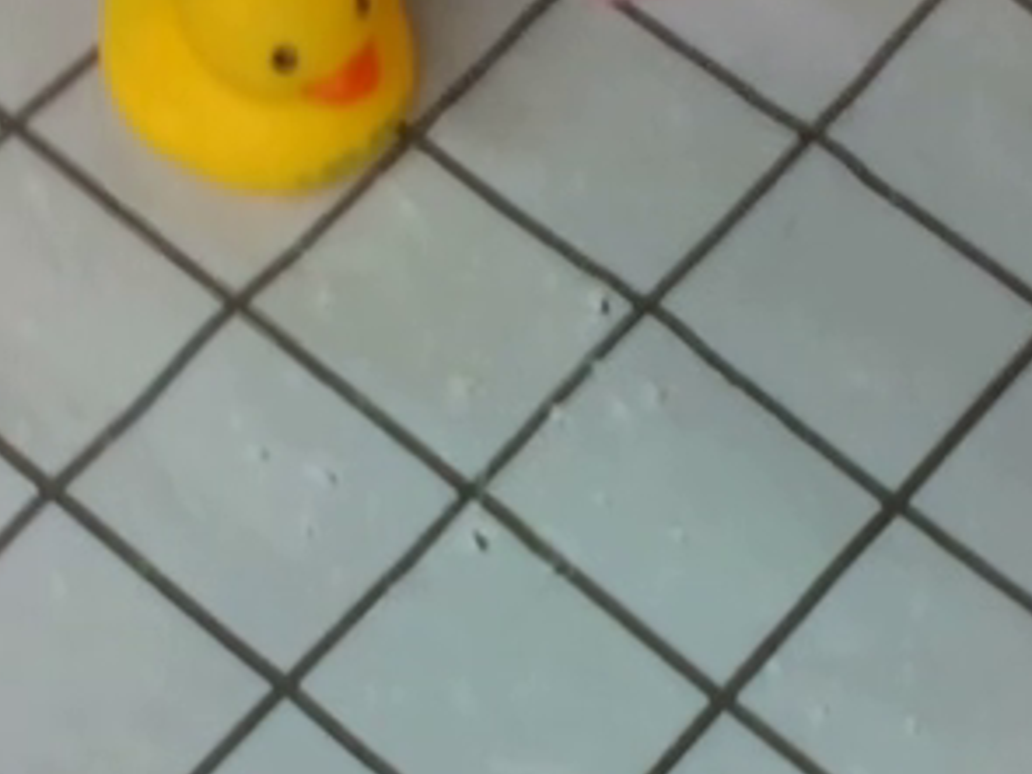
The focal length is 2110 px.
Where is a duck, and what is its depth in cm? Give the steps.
Pixel: (253, 8)
Edge pixels: (99, 35), (411, 35)
Apparent size = 411 - 99 = 312 px
True size ≈ 4.7 cm
Distance from the camera = focal length × true size / apparent size = 2110 × 4.7 / 312 = 31.8 cm
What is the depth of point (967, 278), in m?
0.32
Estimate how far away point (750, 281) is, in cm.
32.1
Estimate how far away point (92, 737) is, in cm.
30.0
